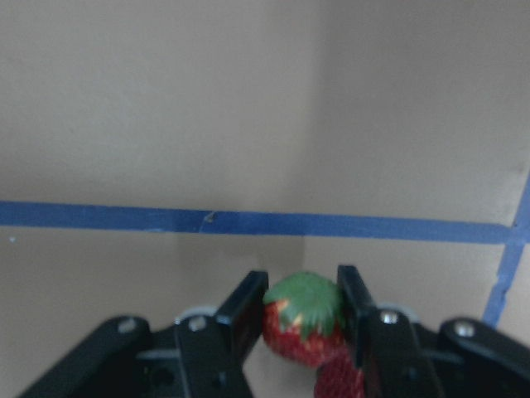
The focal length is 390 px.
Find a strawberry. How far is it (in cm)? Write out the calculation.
Pixel: (302, 318)
Edge pixels: (303, 272), (303, 363)
Span in the image = 363 - 272 = 91 px
True span ≈ 3.3 cm
Distance = focal length × true span / span in the image = 390 × 3.3 / 91 = 14.1 cm
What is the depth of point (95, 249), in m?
0.151
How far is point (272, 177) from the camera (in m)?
0.151
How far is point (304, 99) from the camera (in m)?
0.143
